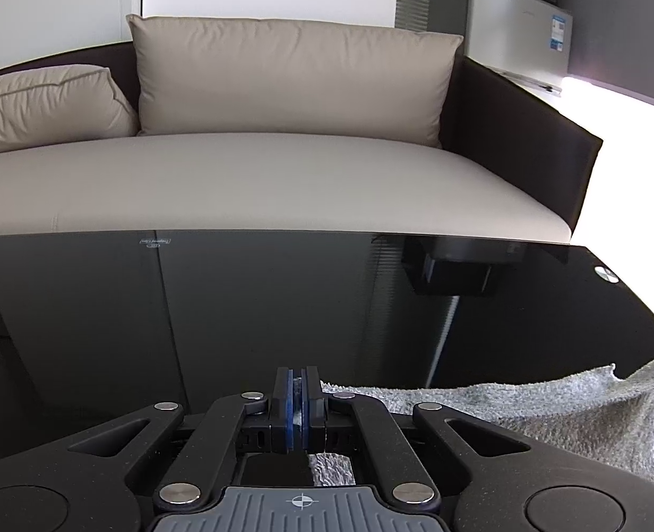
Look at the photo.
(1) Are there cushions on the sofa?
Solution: Yes, there are cushions on it.
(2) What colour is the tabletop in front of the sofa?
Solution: The tabletop is black.
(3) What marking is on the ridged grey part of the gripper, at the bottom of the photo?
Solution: A quartered circle with crosshair lines
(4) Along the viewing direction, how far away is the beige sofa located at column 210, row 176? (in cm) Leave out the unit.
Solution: 71.9
